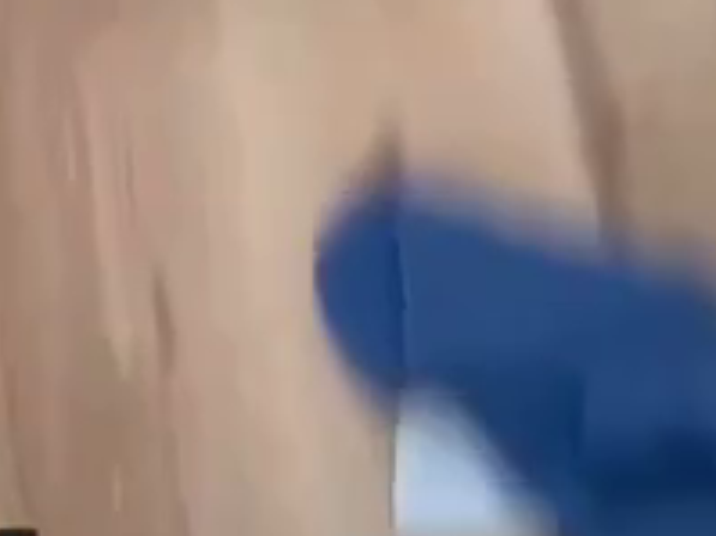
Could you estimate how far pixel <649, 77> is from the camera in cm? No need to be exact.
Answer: 35 cm.
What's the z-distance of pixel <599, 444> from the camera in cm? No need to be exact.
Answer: 28 cm.
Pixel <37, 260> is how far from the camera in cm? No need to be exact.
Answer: 32 cm.
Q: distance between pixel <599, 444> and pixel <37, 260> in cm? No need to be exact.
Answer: 15 cm.
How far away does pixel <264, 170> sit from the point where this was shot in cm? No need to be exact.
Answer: 33 cm.
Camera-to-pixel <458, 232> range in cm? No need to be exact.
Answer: 31 cm.
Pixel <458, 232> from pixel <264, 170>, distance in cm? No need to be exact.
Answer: 6 cm.
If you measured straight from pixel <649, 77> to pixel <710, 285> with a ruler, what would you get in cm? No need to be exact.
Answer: 7 cm.
